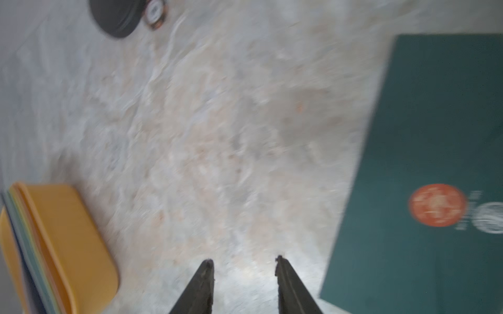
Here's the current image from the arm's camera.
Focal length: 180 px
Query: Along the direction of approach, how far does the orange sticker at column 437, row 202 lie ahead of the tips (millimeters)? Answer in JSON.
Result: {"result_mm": 48}
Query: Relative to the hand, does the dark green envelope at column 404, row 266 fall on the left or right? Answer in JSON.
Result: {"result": "right"}
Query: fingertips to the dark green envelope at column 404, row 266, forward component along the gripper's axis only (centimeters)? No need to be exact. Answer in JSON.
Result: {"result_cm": 3}
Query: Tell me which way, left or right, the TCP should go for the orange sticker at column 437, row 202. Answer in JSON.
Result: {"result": "right"}
